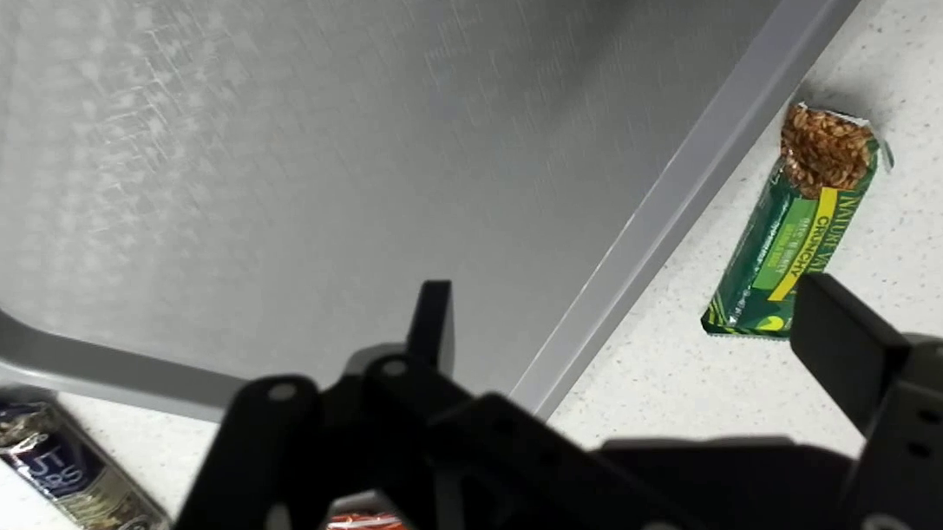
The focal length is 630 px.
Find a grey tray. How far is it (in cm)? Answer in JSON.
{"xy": [292, 117], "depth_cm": 25.8}
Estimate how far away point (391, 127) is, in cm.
26.6
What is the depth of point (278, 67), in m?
0.246
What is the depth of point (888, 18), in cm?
27.0
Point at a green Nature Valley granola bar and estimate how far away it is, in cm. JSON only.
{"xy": [824, 169], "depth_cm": 28.4}
